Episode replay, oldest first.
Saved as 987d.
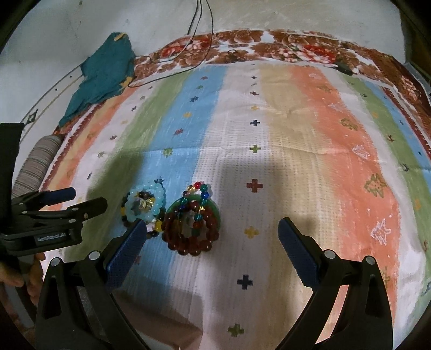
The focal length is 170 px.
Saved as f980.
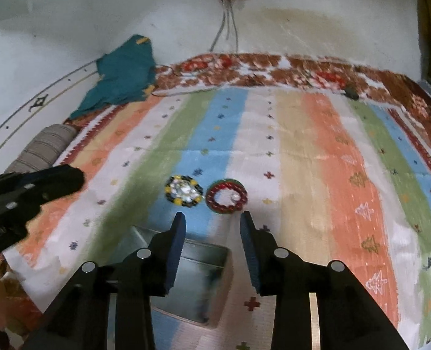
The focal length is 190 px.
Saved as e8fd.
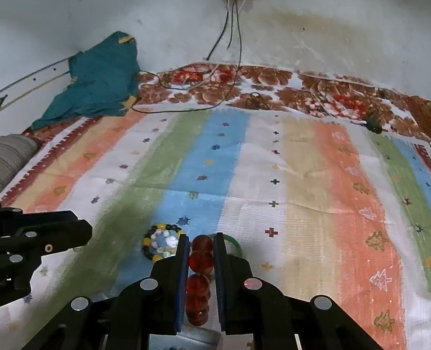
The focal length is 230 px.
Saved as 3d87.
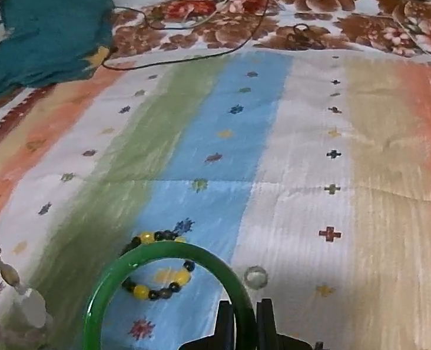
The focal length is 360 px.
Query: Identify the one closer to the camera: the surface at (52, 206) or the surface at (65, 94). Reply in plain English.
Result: Of the surface at (52, 206) and the surface at (65, 94), the camera is closer to the surface at (52, 206).
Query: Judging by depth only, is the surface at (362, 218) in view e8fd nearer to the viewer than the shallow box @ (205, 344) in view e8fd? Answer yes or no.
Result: No.
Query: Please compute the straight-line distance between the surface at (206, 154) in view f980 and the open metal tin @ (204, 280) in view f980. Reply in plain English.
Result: The direct distance between the surface at (206, 154) in view f980 and the open metal tin @ (204, 280) in view f980 works out to 265 mm.
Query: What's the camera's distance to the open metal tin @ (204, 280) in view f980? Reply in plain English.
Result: The open metal tin @ (204, 280) in view f980 appears at a camera distance of 227 mm.
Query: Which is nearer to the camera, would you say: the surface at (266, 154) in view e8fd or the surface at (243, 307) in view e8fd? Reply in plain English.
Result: The nearer to the camera, of the surface at (266, 154) in view e8fd and the surface at (243, 307) in view e8fd, is the surface at (243, 307) in view e8fd.
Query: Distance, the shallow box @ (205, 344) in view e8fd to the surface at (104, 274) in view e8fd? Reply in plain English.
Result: The direct distance between the shallow box @ (205, 344) in view e8fd and the surface at (104, 274) in view e8fd works out to 171 mm.
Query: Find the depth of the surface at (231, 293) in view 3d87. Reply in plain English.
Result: The range from the camera to the surface at (231, 293) in view 3d87 is 119 mm.
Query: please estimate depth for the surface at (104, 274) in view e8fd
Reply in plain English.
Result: The distance between the lens and the surface at (104, 274) in view e8fd is 270 mm.
